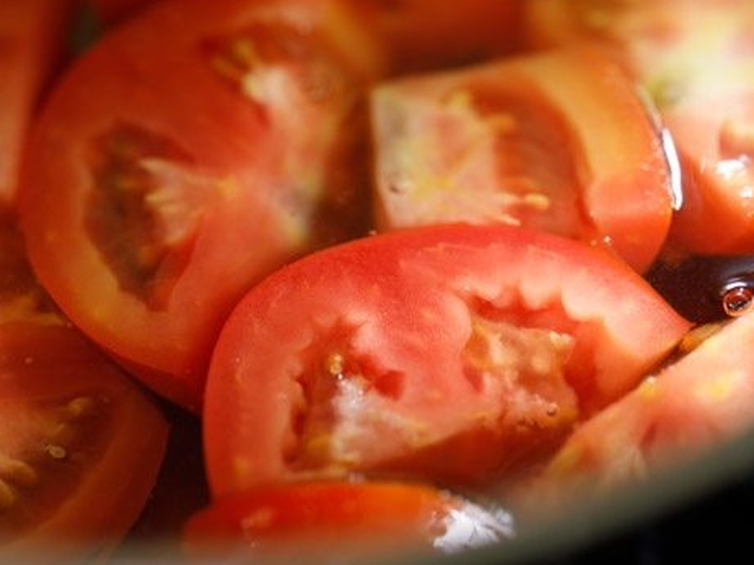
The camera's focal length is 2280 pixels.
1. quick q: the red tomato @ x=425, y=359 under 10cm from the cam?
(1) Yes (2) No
2
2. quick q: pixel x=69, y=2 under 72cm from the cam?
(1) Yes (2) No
1
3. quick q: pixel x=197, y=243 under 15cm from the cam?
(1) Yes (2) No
2
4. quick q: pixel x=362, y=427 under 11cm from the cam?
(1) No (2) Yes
1
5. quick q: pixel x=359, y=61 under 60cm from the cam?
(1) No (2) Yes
2
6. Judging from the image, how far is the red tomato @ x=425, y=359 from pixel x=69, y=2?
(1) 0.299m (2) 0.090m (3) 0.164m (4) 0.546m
2
